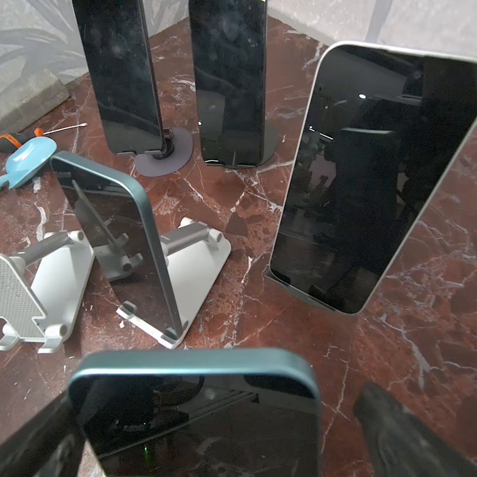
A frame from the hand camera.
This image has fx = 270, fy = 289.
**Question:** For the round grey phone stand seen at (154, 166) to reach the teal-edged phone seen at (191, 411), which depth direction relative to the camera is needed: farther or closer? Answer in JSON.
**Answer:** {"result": "closer"}

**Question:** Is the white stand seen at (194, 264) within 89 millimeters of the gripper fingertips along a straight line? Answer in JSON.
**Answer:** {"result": false}

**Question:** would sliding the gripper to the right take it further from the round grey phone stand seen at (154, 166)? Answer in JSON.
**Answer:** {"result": true}

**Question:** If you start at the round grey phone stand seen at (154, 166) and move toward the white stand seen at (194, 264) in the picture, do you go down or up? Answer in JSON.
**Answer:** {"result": "down"}

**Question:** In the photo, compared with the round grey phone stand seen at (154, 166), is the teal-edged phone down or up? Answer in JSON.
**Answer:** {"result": "down"}

